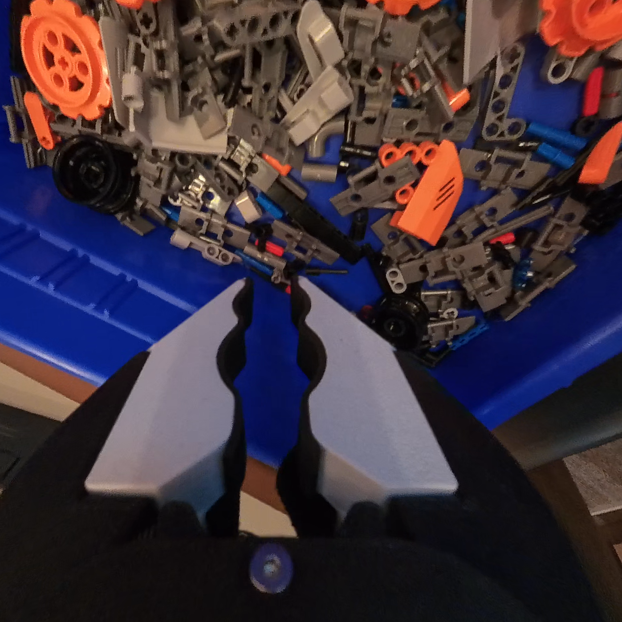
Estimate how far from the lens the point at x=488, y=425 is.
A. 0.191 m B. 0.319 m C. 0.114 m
A.
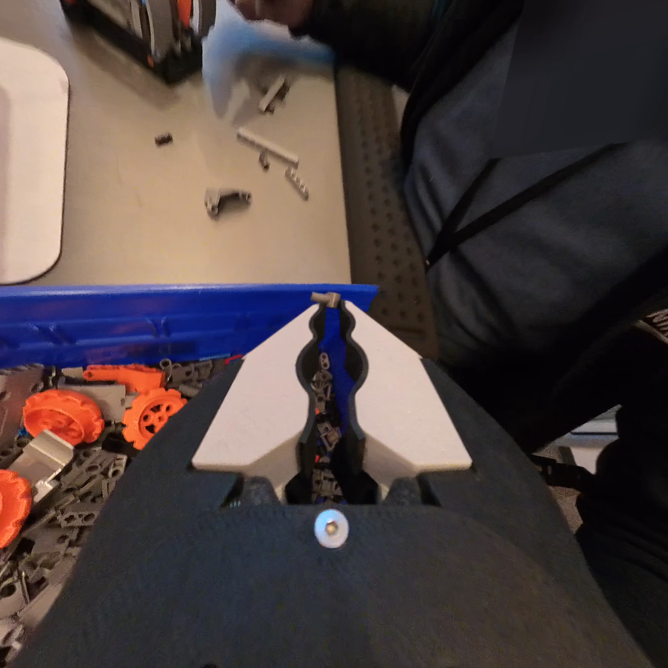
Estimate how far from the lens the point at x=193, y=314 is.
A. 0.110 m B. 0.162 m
B.
